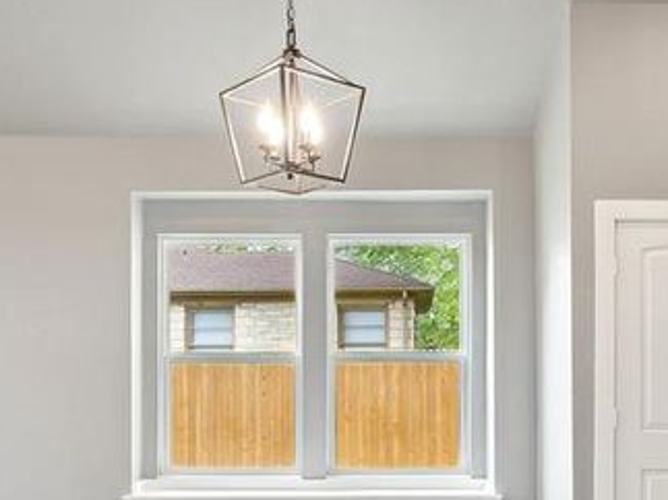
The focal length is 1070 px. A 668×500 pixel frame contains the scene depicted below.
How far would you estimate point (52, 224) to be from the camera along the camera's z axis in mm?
5818

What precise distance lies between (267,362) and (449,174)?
147 centimetres

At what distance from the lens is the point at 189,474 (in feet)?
19.8

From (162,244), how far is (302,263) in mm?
816

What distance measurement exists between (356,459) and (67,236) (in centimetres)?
208

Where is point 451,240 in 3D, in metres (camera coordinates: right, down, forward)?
(0.67, -0.04, 6.26)

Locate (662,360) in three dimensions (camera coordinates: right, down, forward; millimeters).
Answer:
(1521, 528, 5079)

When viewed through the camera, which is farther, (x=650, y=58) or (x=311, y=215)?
(x=311, y=215)

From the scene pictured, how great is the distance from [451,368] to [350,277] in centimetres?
79

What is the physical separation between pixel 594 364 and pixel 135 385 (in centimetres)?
242

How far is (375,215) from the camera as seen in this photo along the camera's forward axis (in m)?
6.21

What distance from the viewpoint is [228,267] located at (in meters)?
6.19

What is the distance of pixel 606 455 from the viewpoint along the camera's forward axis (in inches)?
196

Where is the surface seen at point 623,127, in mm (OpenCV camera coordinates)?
(1330, -552, 5183)

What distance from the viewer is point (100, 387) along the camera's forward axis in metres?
5.69

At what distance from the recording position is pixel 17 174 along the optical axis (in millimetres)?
5840

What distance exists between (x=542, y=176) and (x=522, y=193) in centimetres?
24

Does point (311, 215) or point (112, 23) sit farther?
point (311, 215)

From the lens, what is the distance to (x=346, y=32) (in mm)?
5317

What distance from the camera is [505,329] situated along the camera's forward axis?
587 cm
